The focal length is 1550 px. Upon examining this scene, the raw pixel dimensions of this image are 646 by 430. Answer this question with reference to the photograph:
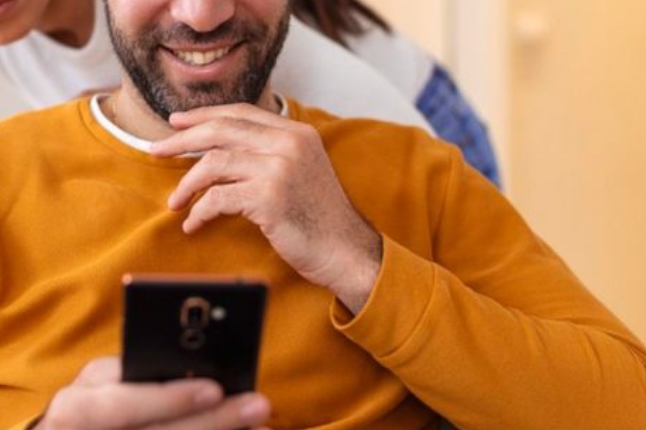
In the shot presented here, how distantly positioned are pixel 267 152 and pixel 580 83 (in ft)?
11.0

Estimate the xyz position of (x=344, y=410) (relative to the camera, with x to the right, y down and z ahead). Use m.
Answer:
(0.02, 0.16, 1.29)

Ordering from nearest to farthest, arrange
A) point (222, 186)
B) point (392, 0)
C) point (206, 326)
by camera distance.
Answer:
point (206, 326) → point (222, 186) → point (392, 0)

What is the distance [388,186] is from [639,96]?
330cm

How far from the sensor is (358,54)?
2.22m

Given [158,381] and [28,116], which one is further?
[28,116]

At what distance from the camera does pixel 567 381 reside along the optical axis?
49.5 inches

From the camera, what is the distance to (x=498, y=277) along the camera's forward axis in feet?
4.46

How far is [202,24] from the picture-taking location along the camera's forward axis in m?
1.26

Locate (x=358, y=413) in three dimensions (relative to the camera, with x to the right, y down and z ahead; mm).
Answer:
(29, 162, 1282)

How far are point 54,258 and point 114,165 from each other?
0.10 m

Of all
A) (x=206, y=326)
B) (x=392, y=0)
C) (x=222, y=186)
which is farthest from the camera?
(x=392, y=0)

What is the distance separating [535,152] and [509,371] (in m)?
3.19

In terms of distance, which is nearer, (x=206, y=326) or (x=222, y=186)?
(x=206, y=326)

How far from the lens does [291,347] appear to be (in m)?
1.27

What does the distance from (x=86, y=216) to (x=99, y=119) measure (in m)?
0.11

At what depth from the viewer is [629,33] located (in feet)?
14.8

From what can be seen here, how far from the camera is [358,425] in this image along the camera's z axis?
4.20ft

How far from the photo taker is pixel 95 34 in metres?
2.03

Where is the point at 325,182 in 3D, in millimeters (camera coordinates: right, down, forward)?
(1, -26, 1230)

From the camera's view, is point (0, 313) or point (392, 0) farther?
point (392, 0)

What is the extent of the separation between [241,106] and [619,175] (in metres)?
3.41

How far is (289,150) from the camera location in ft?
4.00
